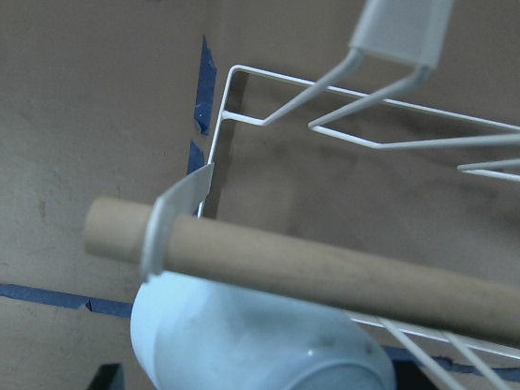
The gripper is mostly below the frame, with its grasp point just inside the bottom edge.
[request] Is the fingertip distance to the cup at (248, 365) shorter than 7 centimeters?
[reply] yes
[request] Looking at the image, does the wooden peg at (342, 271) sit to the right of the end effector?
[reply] yes
